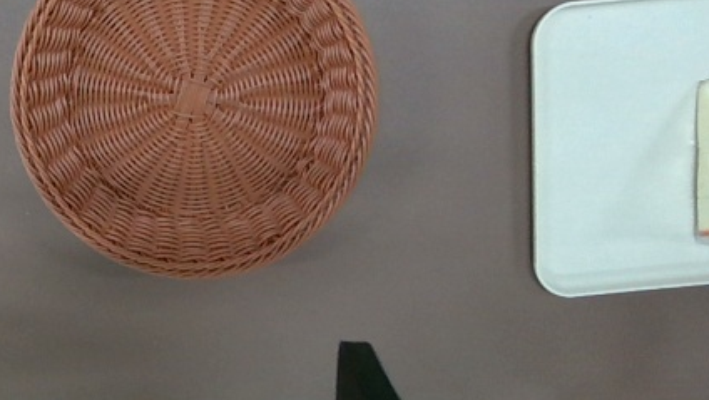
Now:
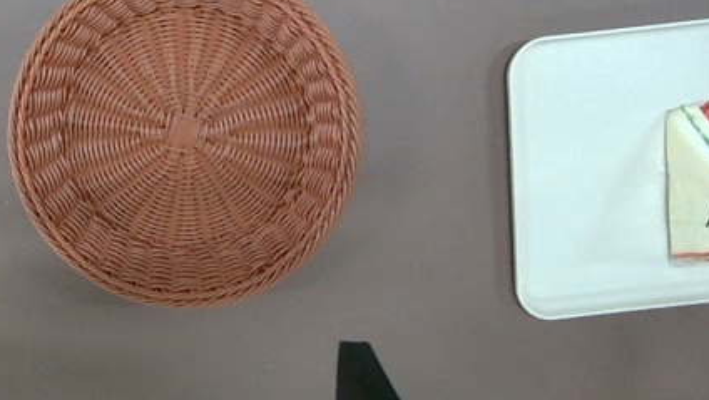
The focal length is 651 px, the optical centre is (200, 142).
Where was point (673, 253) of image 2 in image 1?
[699, 230]
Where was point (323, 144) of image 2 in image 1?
[337, 111]
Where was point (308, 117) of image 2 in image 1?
[322, 84]
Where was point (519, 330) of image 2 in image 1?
[536, 307]
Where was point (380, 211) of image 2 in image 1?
[395, 183]
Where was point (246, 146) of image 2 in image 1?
[257, 113]
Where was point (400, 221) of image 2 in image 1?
[415, 193]
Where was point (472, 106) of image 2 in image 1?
[493, 74]
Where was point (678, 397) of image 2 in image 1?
[699, 379]
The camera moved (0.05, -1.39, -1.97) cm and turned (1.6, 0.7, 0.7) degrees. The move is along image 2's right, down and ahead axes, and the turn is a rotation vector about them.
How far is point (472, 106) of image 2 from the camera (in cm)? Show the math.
Match in image 1: (493, 74)
Lens distortion: small
Corrected for the turn = (493, 74) rotated by (-1.6, -0.7, -0.7) degrees = (482, 89)
Parallax in y = 89 - 106 = -17 px
Pixels from centre = 89 - 142 = -53 px
Depth = (focal length * move down - pixels from centre * move ahead) / parallax = (651 * (-1.39) - (-53) * (-1.97)) / (-17) = (-904.89 - 104.41) / (-17) = -1009.3 / (-17) = 59.4 cm
